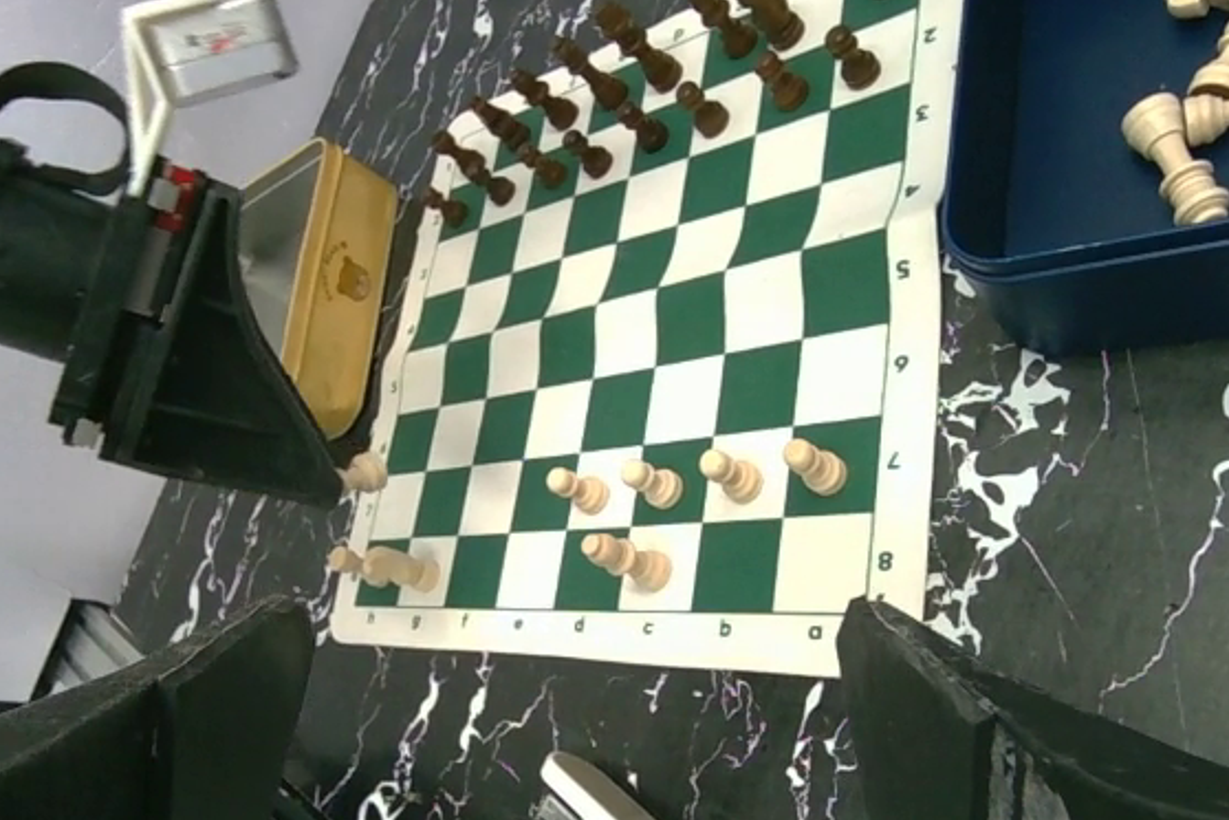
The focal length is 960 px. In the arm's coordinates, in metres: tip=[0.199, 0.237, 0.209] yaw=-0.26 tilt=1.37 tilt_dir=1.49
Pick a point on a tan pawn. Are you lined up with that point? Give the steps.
Tan pawn: pixel (1216, 113)
Going straight down, the gripper lands at: (1005, 772)
Offset right in the image ≈ 0.104 m
Offset up in the image ≈ 0.183 m
Image right, in the arm's axes = (cos(yaw), sin(yaw)) = (cos(-0.26), sin(-0.26)) = (0.966, -0.257)
Image up, in the arm's axes = (-sin(yaw), cos(yaw)) = (0.257, 0.966)
Move = offset right * image right + offset up * image up = 0.104 * (0.966, -0.257) + 0.183 * (0.257, 0.966) = (0.147, 0.150) m
Target = tip + move = (0.199, 0.237) + (0.147, 0.150) = (0.346, 0.387) m
Distance to move = sqrt(0.147^2 + 0.150^2) = 0.210 m
Lined up (within 0.02 m)? 0.210 >= 0.02, so no
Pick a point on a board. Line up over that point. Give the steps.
Board: pixel (672, 309)
Going straight down, the gripper lands at: (1005, 772)
Offset right in the image ≈ -0.106 m
Offset up in the image ≈ 0.212 m
Image right, in the arm's axes = (cos(yaw), sin(yaw)) = (cos(-0.26), sin(-0.26)) = (0.966, -0.257)
Image up, in the arm's axes = (-sin(yaw), cos(yaw)) = (0.257, 0.966)
Move = offset right * image right + offset up * image up = -0.106 * (0.966, -0.257) + 0.212 * (0.257, 0.966) = (-0.048, 0.232) m
Target = tip + move = (0.199, 0.237) + (-0.048, 0.232) = (0.151, 0.469) m
Distance to move = sqrt((-0.048)^2 + 0.232^2) = 0.237 m
Lined up before moving (within 0.02 m)? 0.237 >= 0.02, so no
